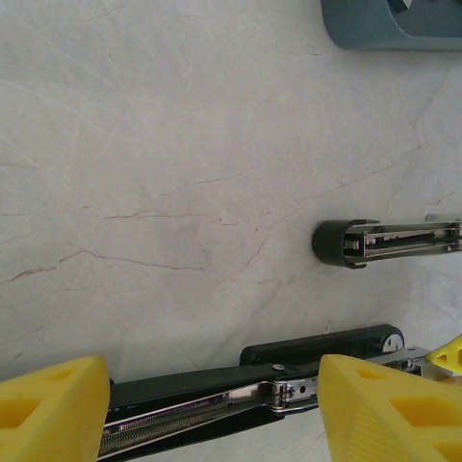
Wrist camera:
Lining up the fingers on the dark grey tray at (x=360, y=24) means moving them 8.1 centimetres right and 8.5 centimetres up.
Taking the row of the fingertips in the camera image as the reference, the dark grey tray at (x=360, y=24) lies above it.
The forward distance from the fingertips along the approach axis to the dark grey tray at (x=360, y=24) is 16.3 centimetres.
